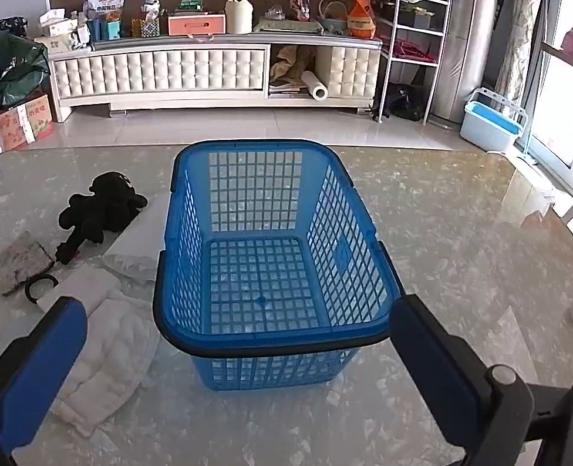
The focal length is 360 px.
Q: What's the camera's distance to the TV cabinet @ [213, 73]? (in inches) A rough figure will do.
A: 62 in.
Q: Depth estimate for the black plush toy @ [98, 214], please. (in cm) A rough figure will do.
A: 42 cm.
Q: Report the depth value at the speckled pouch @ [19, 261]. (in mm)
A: 375 mm.
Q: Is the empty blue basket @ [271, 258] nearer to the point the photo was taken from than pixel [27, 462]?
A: No.
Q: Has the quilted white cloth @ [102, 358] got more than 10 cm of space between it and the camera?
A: Yes.
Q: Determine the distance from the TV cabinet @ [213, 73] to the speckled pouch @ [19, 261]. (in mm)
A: 1437 mm.
